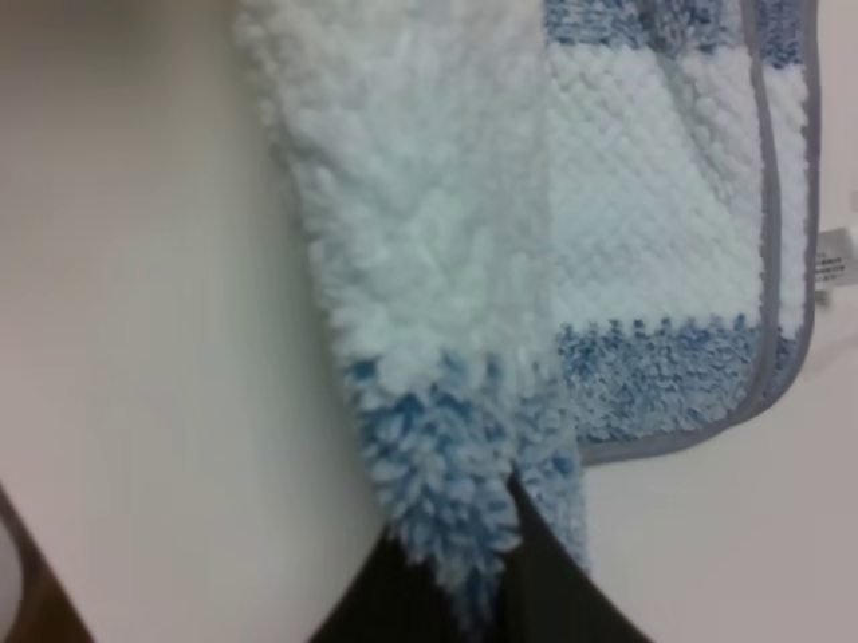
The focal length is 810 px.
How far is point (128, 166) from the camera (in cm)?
23.8
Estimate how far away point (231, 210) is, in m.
0.247
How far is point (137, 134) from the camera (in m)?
0.235
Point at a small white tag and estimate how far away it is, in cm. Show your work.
Pixel: (835, 253)
Edge pixels: (836, 229), (836, 286)
Size in the image = 286 - 229 = 57 px
Actual size ~ 1.9 cm
Depth = focal length * actual size / size in the image = 810 * 1.9 / 57 = 27.0 cm
